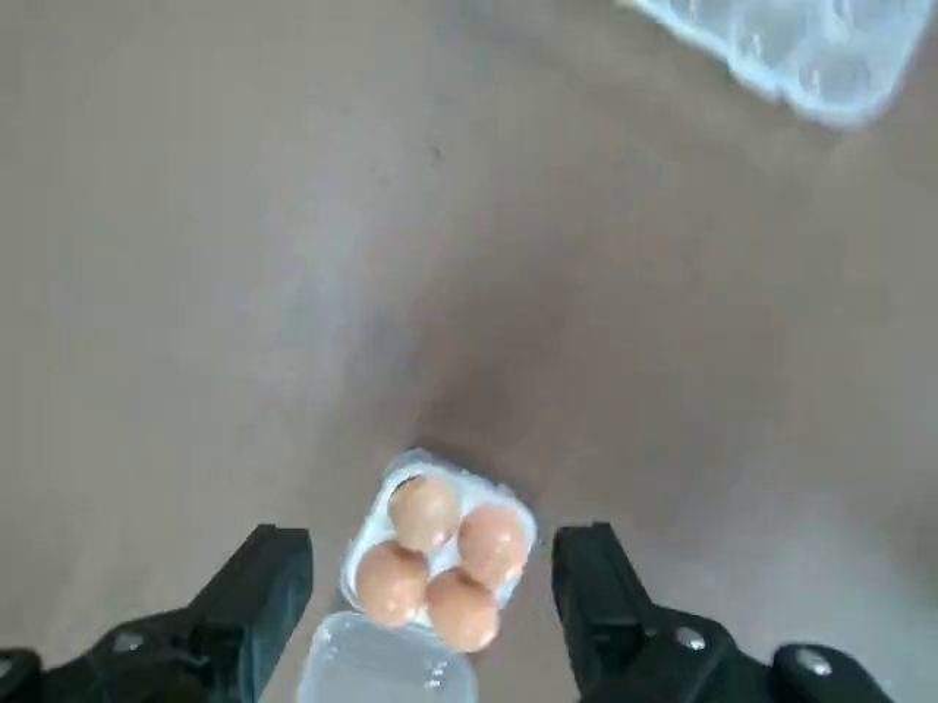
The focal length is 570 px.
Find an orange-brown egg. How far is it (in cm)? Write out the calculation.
Position in the image: (493, 538)
Opposite edges: (493, 504), (493, 589)
Size in the image = 589 - 504 = 85 px
True size ≈ 5.0 cm
Depth = focal length · true size / size in the image = 570 · 5.0 / 85 = 33.5 cm
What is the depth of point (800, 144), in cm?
37.3
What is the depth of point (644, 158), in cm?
35.9
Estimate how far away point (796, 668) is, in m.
0.08
